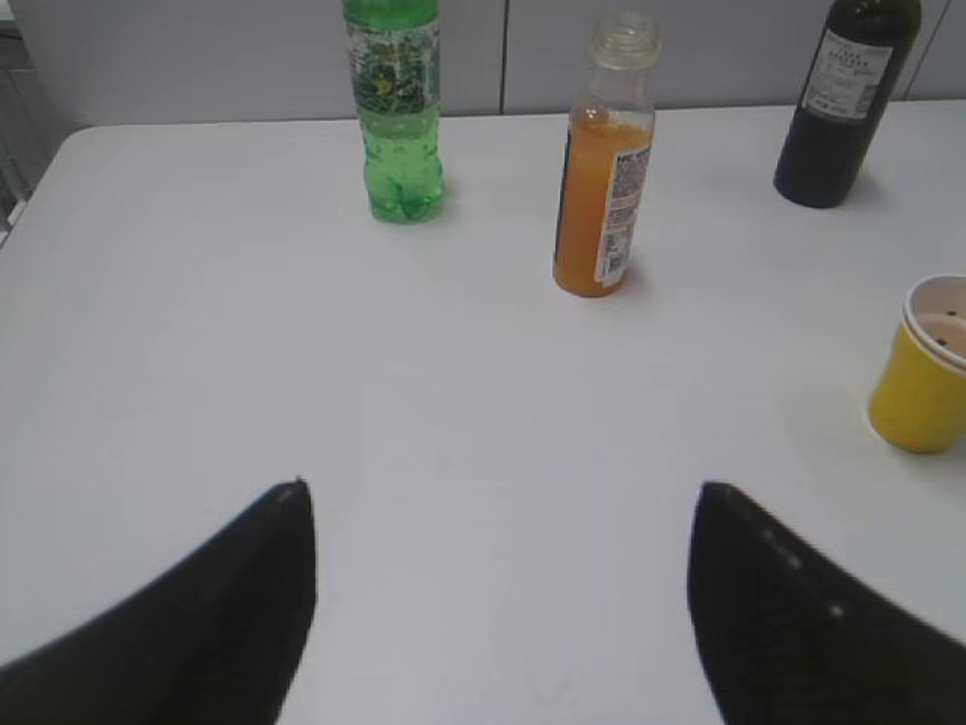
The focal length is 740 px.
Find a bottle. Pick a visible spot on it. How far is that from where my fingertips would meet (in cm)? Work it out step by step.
Where the fingertips would meet: pixel (502, 540), depth ≈ 12.0 cm
Bottle: pixel (870, 33), depth ≈ 50.3 cm
Forward = object depth − fingertip depth = 50.3 − 12.0 = 38.3 cm
Right of the fingertips ≈ 25.5 cm
Down from the fingertips ≈ -23.9 cm
Straight-line distance = √(forward² + right² + down²) = √(38.3² + 25.5² + (-23.9)²) = 51.8 cm
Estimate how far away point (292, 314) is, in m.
0.493
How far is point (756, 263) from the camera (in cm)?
55.4
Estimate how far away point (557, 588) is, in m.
0.369
